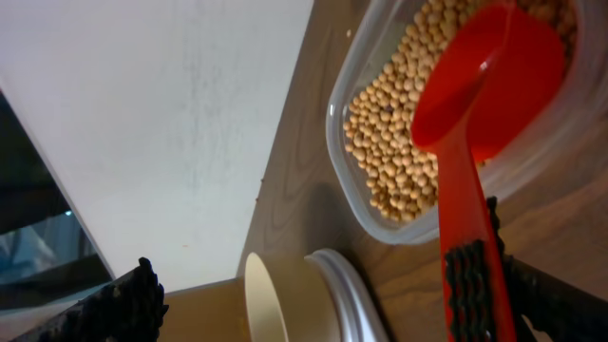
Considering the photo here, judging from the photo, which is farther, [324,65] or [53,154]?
[53,154]

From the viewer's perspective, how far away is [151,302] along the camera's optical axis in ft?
0.32

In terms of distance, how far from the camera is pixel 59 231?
68.1 centimetres

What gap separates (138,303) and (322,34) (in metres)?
0.35

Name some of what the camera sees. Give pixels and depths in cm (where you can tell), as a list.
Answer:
- red scoop [484, 85]
- container [353, 180]: 21.4 cm

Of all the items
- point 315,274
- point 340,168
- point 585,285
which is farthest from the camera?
point 315,274

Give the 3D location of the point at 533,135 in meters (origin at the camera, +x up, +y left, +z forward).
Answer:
(0.012, -0.080, 0.105)

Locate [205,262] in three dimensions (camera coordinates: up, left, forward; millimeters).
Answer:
(-282, 288, 930)

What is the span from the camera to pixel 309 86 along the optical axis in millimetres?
416

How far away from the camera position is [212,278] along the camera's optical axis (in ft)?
3.50

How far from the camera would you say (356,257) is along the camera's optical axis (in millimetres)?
346

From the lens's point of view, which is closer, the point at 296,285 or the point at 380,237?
the point at 380,237

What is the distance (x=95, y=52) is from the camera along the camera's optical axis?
35.4cm

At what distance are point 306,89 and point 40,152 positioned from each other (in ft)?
1.32

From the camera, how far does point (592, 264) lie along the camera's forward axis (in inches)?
5.84

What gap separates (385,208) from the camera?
0.19 m

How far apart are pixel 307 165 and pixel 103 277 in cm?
84.7

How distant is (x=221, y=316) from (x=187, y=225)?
50.2 cm
